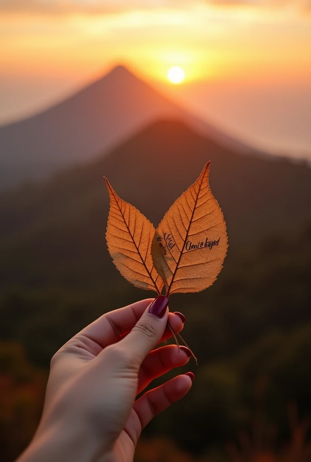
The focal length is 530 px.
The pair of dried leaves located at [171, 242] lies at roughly 48.8 centimeters from the camera.
